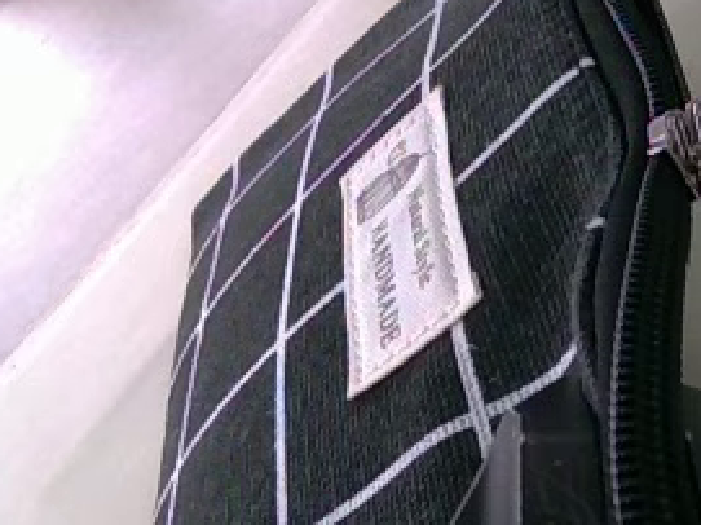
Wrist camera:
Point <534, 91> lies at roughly 15 cm from the camera.
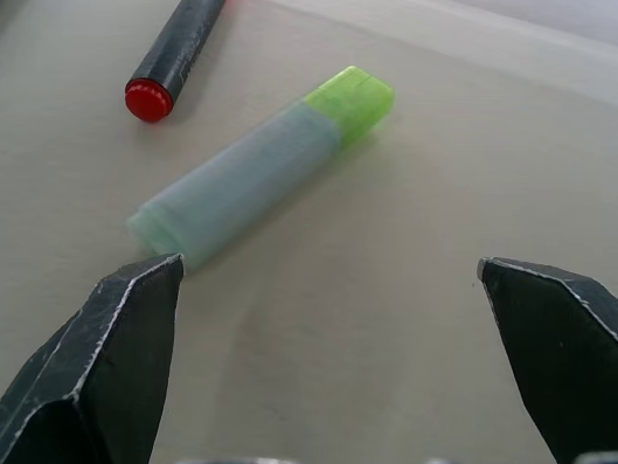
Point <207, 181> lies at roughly 15 cm from the camera.
